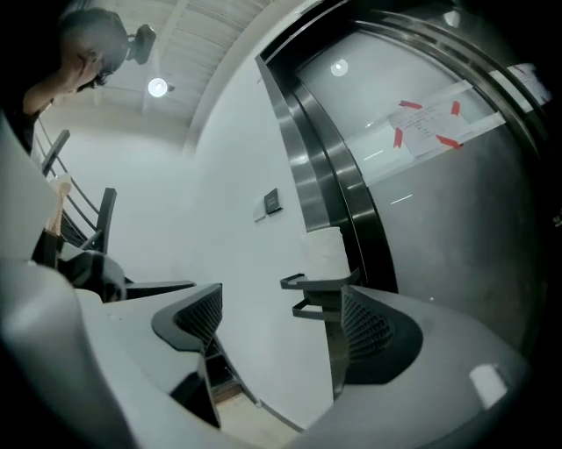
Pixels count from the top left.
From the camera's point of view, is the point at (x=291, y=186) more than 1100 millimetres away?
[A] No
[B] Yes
A
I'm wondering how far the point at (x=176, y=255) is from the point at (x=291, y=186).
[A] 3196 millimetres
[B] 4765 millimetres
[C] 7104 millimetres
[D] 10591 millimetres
A
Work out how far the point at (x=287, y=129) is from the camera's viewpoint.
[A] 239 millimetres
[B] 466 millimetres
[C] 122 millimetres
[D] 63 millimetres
B
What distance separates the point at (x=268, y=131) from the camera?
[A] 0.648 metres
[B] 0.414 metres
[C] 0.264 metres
A
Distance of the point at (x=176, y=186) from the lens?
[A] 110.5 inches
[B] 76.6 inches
A
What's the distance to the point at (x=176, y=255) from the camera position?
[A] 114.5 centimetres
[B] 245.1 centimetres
B
